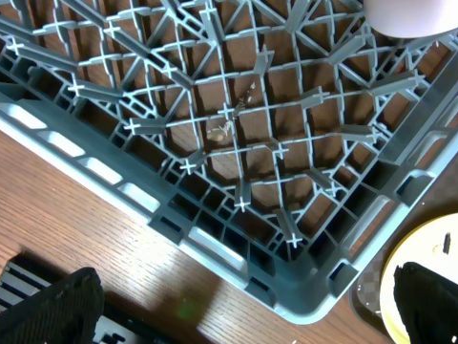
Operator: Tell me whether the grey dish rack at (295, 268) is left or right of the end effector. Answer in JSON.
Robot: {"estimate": "right"}
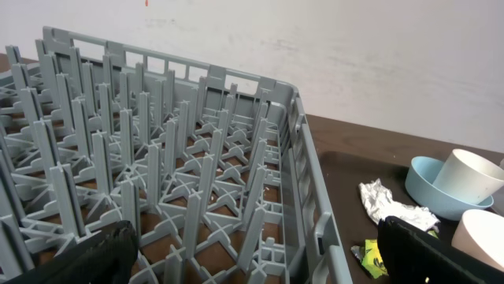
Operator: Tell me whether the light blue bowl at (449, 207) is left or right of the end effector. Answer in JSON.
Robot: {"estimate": "right"}
